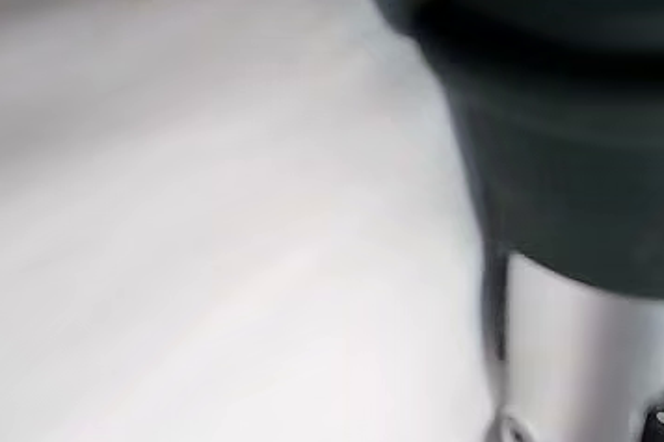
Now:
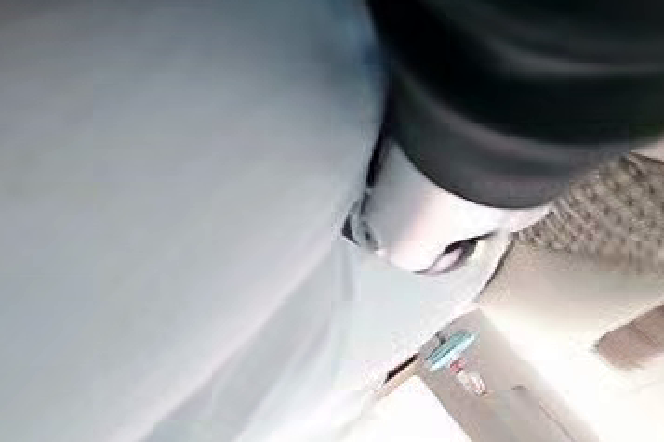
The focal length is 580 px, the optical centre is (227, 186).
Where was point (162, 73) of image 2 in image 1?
out of view
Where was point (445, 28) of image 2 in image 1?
on the gripper
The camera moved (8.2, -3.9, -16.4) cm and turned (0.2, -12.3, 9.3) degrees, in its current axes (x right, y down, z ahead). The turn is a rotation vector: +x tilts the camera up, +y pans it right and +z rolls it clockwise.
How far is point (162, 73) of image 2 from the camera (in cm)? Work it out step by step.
In image 1: out of view, so can't triangulate
Estimated depth: about 9.3 cm
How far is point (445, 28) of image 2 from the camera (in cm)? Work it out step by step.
In image 1: it moves with the camera, so can't triangulate
Estimated depth: about 8.5 cm
